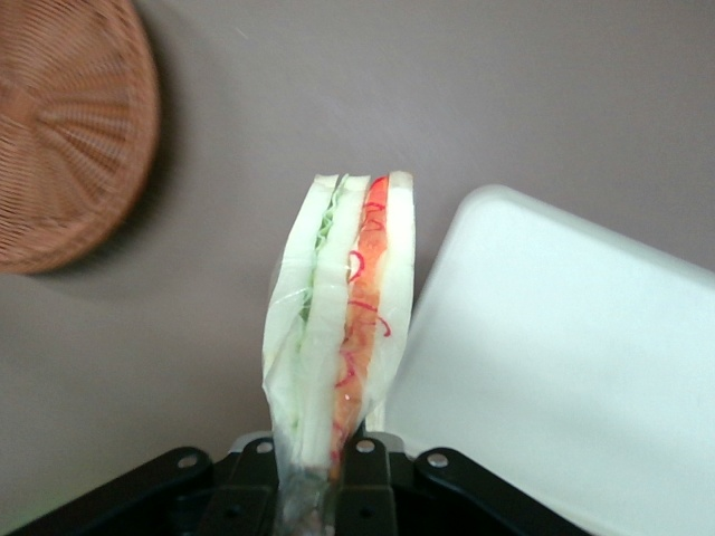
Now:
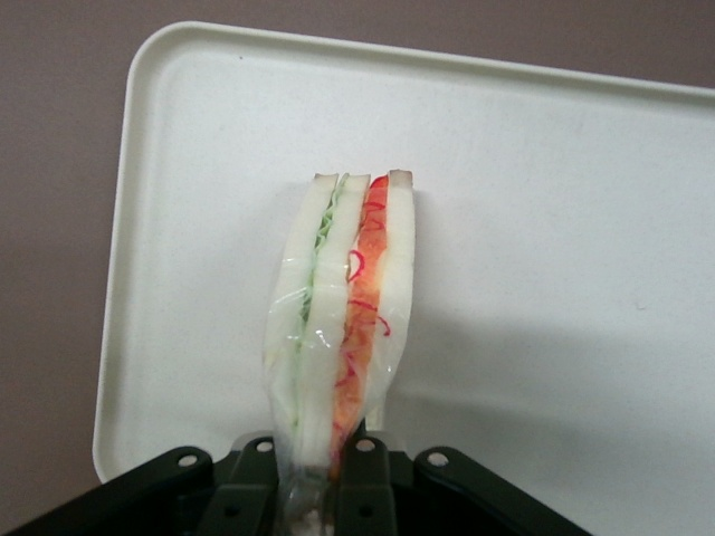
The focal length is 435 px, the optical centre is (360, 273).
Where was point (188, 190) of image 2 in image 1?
[470, 278]
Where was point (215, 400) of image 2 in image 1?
[448, 397]
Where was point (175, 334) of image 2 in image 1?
[437, 355]
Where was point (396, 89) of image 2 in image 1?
[607, 256]
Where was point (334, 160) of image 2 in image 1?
[560, 285]
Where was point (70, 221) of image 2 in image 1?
hidden
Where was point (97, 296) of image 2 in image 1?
hidden
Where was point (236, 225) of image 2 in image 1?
[492, 305]
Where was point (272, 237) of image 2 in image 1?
[511, 317]
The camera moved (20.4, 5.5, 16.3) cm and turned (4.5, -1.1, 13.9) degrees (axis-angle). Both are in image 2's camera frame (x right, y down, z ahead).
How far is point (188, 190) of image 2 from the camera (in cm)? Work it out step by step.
In image 1: (470, 278)
Lens distortion: small
Corrected for the turn = (470, 278) rotated by (-4.5, 1.1, -13.9) degrees = (481, 284)
Shift in x = 481 - 188 = 293 px
Pixels from centre = 481 - 360 = 121 px
Depth = (focal length × move right - pixels from centre × move ahead) / shift = (435 × 20.4 - 121 × 16.3) / 293 = (8874 - 1972.3) / 293 = 6901.7 / 293 = 23.6 cm
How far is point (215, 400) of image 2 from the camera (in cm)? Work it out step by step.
In image 1: (448, 397)
Lens distortion: small
Corrected for the turn = (448, 397) rotated by (-4.5, 1.1, -13.9) degrees = (491, 408)
Shift in x = 491 - 215 = 276 px
Pixels from centre = 491 - 360 = 131 px
Depth = (focal length × move right - pixels from centre × move ahead) / shift = (435 × 20.4 - 131 × 16.3) / 276 = (8874 - 2135.3) / 276 = 6738.7 / 276 = 24.4 cm
